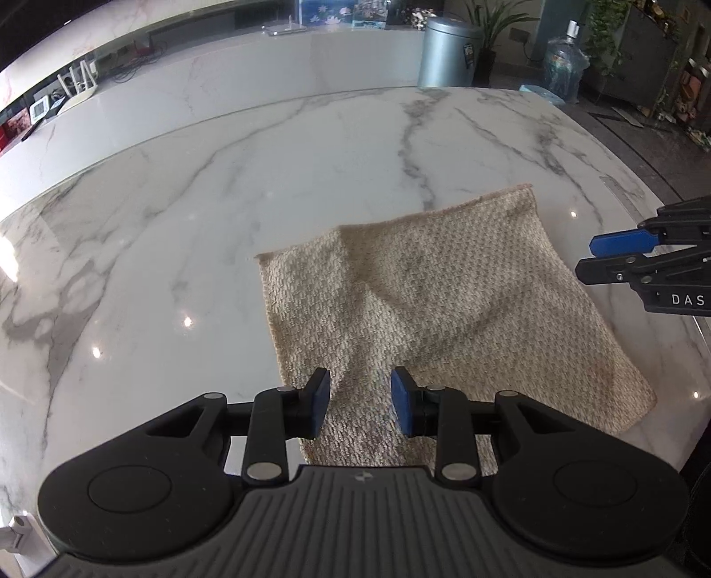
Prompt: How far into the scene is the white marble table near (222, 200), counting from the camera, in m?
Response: About 0.278 m

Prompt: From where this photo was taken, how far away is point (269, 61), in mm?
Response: About 1071 mm

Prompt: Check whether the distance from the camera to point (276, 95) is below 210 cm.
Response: Yep

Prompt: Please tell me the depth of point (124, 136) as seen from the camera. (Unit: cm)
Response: About 102.5 cm

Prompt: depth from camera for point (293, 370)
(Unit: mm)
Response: About 195 mm

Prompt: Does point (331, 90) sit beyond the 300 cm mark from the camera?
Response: Nope

